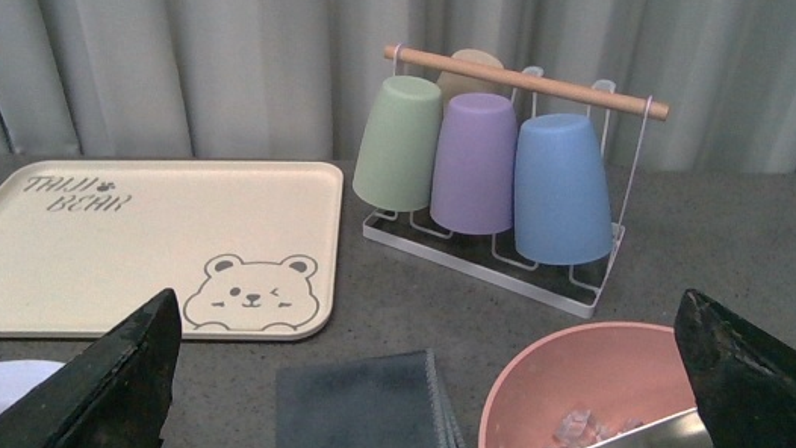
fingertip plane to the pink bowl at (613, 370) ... 19.0 centimetres
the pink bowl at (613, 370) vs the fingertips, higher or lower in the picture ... Lower
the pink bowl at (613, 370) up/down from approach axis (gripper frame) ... Down 23.0 centimetres
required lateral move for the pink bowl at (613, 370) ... Right
